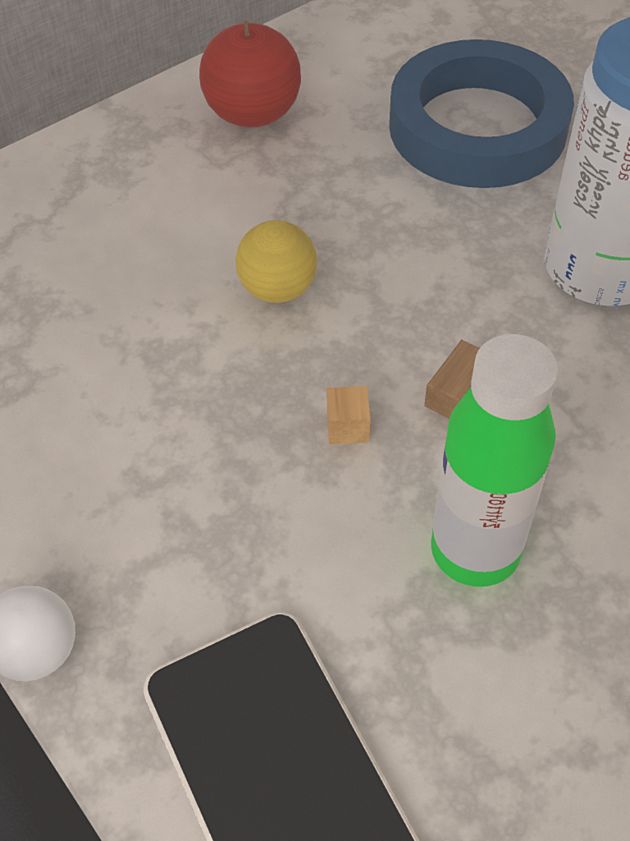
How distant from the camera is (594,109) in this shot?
49.6 centimetres

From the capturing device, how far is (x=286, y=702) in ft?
1.483

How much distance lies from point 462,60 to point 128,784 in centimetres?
47.4

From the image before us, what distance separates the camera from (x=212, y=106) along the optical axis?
65.6cm

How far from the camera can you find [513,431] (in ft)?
1.314

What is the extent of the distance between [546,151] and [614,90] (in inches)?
6.02

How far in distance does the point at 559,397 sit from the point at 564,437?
25 mm

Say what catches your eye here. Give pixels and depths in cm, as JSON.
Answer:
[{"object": "block", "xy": [451, 379], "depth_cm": 53.4}]

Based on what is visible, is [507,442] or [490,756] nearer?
[507,442]

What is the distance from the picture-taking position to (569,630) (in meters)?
0.478

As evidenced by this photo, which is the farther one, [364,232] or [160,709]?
[364,232]

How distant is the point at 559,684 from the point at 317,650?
105 mm

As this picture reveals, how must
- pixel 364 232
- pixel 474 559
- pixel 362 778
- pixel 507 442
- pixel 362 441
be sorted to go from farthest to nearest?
pixel 364 232, pixel 362 441, pixel 474 559, pixel 362 778, pixel 507 442

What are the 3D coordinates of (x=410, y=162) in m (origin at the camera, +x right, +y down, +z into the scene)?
(0.058, -0.156, 0.653)

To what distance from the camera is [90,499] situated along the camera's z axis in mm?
521

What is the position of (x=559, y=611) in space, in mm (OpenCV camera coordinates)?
(110, 86, 483)

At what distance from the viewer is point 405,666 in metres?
0.469

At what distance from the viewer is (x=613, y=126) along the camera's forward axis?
491 millimetres
